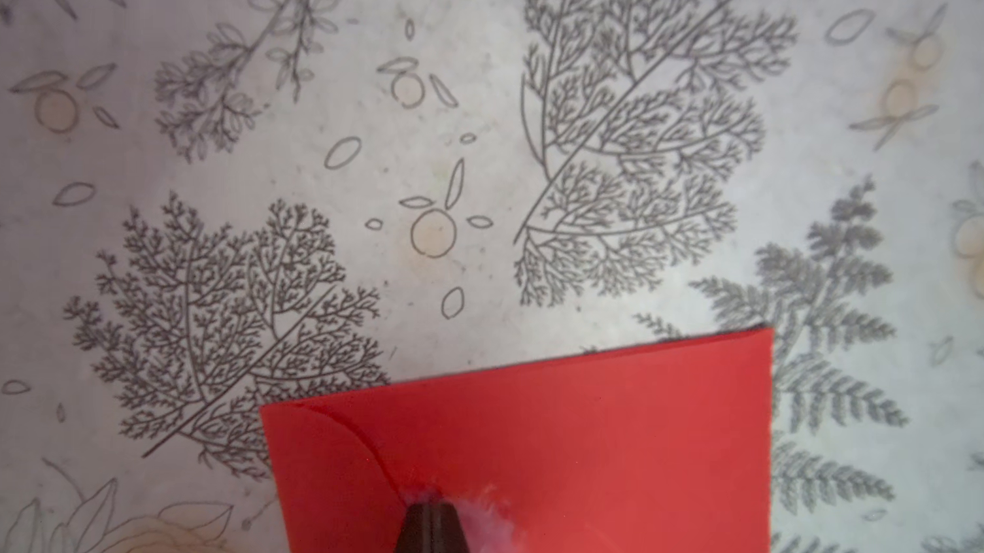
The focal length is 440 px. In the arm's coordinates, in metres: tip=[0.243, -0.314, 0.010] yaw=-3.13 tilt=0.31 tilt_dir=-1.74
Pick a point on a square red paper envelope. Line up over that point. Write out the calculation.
Square red paper envelope: at (612, 452)
Going straight down, the gripper lands at: (443, 518)
Gap right in the image ≈ 0.036 m
Gap up in the image ≈ 0.015 m
Image right, in the arm's axes = (cos(yaw), sin(yaw)) = (cos(-3.13), sin(-3.13)) = (-1.000, -0.012)
Image up, in the arm's axes = (-sin(yaw), cos(yaw)) = (0.012, -1.000)
Move = gap right × image right + gap up × image up = 0.036 × (-1.000, -0.012) + 0.015 × (0.012, -1.000) = (-0.036, -0.015) m
New position = tip + move = (0.243, -0.314) + (-0.036, -0.015) = (0.207, -0.329) m
Distance to move = √((-0.036)² + (-0.015)²) = 0.039 m
Lined up before the move (within 0.02 m)? 0.039 ≥ 0.02, so no
